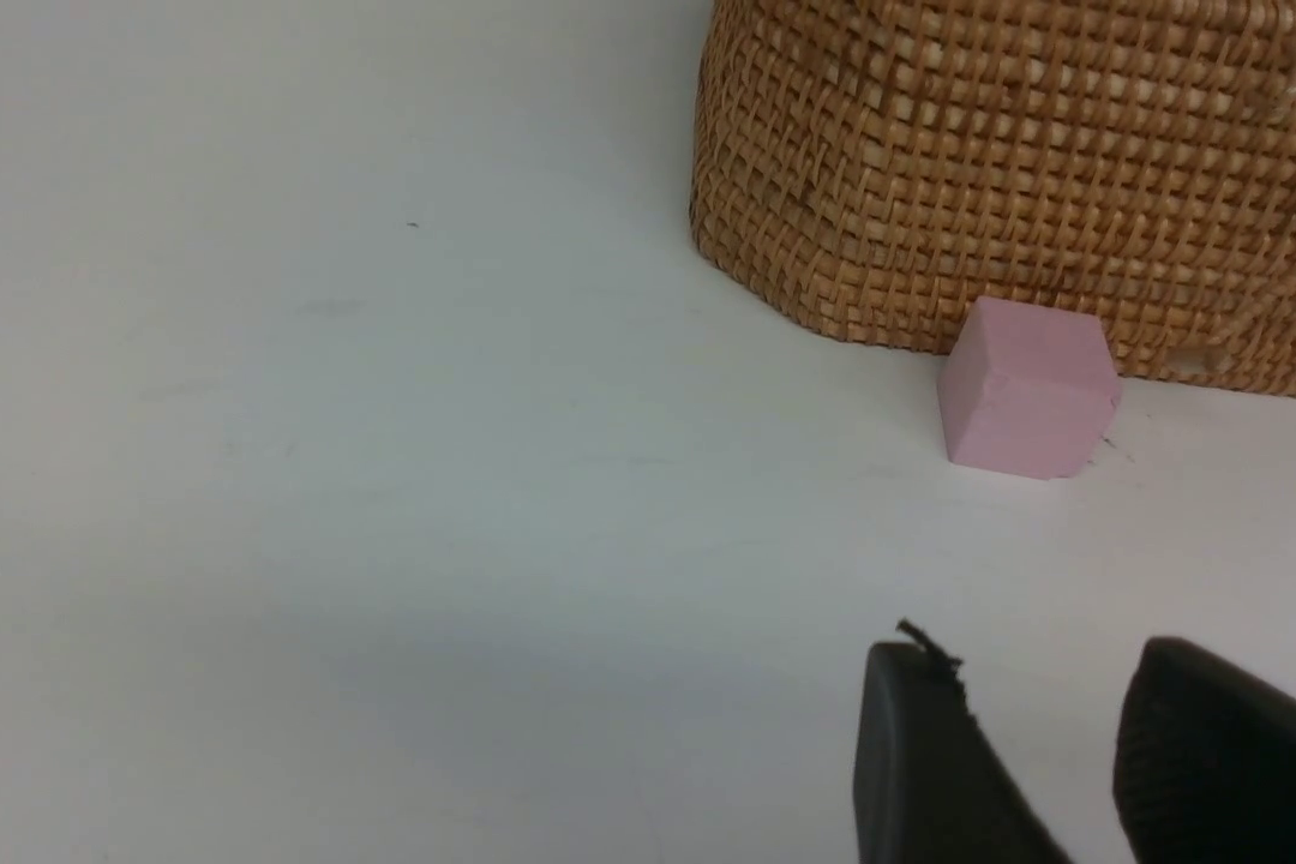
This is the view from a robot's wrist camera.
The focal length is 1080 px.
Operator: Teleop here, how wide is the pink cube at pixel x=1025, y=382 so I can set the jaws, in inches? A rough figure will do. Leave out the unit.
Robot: 2
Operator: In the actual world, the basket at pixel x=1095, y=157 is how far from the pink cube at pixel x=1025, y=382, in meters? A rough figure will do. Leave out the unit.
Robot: 0.06
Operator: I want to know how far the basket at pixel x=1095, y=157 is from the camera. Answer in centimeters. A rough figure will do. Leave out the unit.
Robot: 29
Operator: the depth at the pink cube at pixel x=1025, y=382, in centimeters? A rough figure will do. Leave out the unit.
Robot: 28
